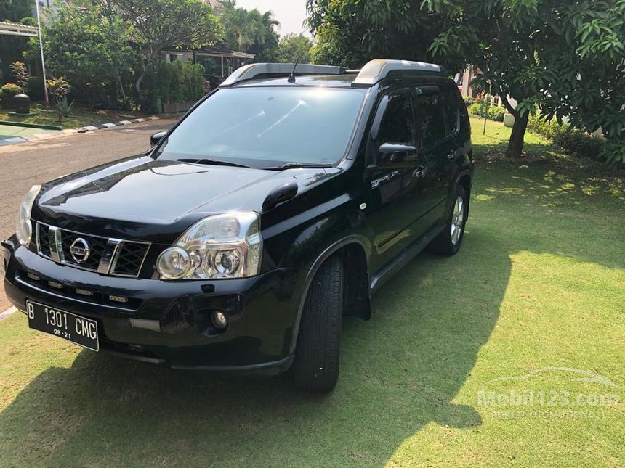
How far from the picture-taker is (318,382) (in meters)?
2.76

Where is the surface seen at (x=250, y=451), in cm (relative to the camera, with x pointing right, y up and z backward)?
(-29, -102, -245)

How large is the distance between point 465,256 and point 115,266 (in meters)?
3.81

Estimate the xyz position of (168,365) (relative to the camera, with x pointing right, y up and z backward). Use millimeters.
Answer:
(-648, -594, -2365)

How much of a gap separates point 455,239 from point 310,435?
10.6 feet

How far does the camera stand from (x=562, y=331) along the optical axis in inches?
145

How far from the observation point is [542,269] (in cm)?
490

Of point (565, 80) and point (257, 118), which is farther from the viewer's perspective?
point (565, 80)

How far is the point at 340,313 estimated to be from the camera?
2.79 metres

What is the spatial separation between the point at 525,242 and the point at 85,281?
478 centimetres

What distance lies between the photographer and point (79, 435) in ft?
8.30

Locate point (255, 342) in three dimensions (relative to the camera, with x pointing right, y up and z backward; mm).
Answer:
(-259, -492, -2379)

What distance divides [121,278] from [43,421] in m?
0.93

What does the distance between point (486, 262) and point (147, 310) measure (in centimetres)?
372

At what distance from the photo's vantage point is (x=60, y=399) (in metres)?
2.81

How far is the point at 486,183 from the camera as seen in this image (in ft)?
30.2

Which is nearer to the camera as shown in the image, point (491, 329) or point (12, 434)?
point (12, 434)

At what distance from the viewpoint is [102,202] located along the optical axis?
2.60 m

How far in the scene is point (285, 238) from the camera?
2508 millimetres

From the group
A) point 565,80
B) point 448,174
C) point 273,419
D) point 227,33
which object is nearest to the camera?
point 273,419

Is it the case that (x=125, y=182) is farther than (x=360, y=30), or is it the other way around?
(x=360, y=30)

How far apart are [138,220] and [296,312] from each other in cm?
85

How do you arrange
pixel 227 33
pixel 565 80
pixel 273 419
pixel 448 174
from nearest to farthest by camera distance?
pixel 273 419 → pixel 448 174 → pixel 565 80 → pixel 227 33
